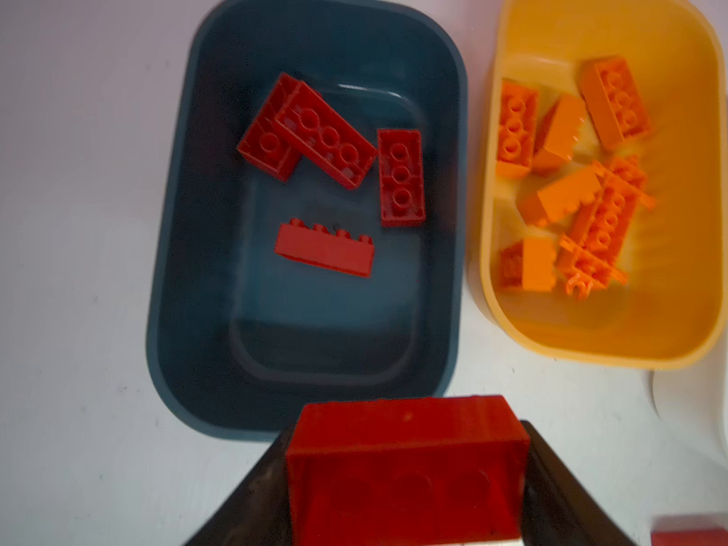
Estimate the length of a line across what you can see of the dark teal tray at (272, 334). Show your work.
Actual size ≈ 16.5 cm
Endpoints: (163, 209), (464, 230)
Size in pixels = sqrt((464 - 163)^2 + (230 - 209)^2) = 302 px
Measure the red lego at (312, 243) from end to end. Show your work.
Actual size ≈ 6.4 cm
Endpoints: (278, 235), (373, 258)
Size in pixels = sqrt((373 - 278)^2 + (258 - 235)^2) = 98 px
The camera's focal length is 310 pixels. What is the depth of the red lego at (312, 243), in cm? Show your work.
Distance = focal length * actual size / size in pixels = 310 * 6.4 / 98 = 20.2 cm
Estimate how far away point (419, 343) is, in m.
0.23
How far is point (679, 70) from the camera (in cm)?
23.0
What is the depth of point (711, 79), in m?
0.21
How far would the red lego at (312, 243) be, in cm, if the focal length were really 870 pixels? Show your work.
Distance = focal length * actual size / size in pixels = 870 * 6.4 / 98 = 56.8 cm
